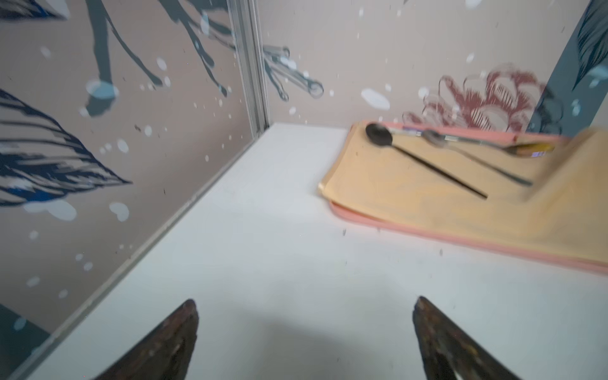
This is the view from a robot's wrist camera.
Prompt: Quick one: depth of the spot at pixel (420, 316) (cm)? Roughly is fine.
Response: about 9 centimeters

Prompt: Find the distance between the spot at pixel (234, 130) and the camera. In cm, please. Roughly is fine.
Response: about 46 centimeters

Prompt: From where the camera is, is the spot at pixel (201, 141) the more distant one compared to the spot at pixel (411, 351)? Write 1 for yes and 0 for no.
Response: 1

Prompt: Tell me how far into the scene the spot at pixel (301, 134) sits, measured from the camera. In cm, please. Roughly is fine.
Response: about 44 centimeters

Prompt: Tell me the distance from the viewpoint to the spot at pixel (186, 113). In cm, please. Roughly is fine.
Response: about 34 centimeters

